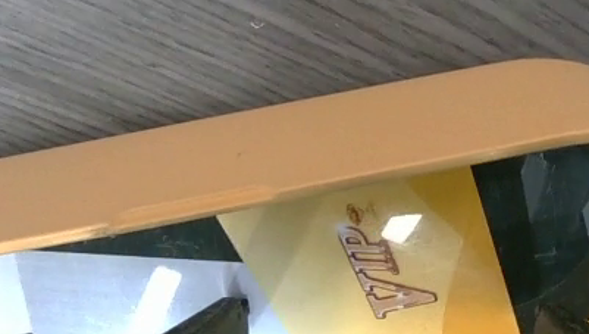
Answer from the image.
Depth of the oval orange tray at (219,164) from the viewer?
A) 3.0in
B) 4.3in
B
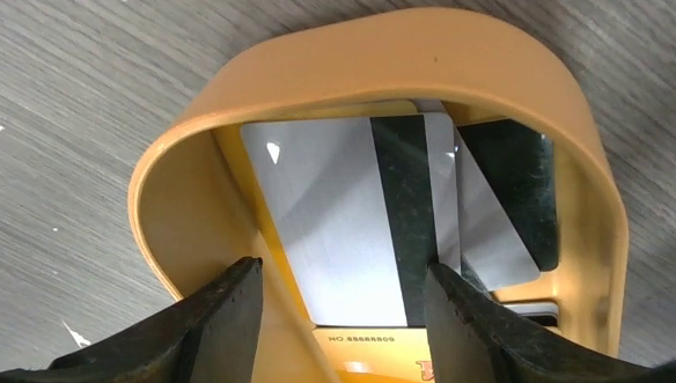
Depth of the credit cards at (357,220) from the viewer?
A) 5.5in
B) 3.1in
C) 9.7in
A
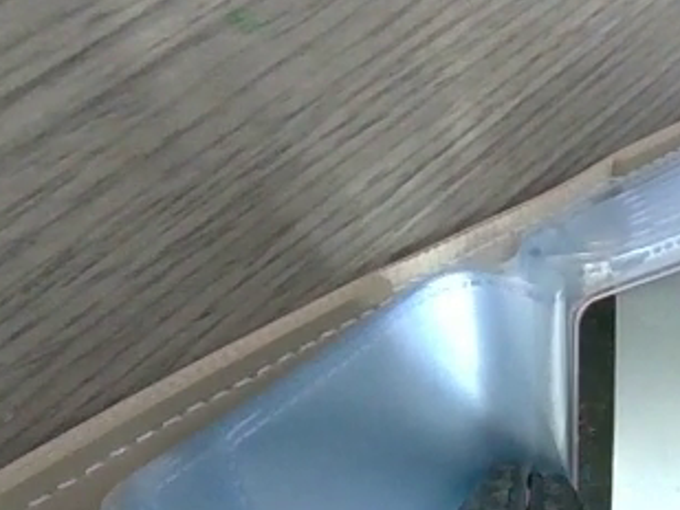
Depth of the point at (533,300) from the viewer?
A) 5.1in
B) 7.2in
A
